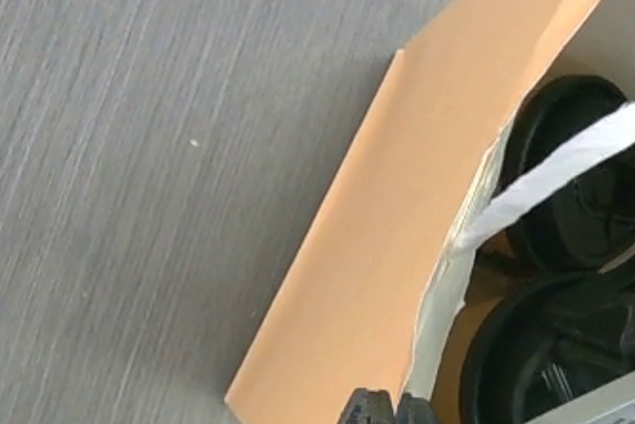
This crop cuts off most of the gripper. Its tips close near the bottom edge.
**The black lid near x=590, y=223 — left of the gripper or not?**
No

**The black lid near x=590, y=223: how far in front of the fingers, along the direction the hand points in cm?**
The black lid near x=590, y=223: 12.8 centimeters.

